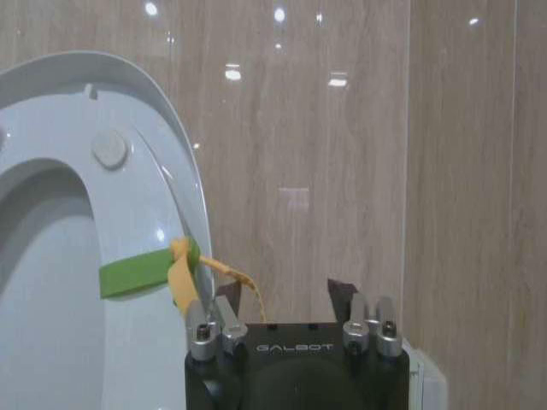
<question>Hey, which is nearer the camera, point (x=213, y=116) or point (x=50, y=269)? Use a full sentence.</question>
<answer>The nearer to the camera, of point (x=213, y=116) and point (x=50, y=269), is point (x=50, y=269).</answer>
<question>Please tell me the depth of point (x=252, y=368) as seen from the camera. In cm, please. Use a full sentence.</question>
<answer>The z-distance from the camera to point (x=252, y=368) is 11.4 cm.</answer>
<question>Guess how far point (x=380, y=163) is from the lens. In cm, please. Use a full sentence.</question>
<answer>From the viewpoint of this photo, point (x=380, y=163) is 58.5 cm away.</answer>
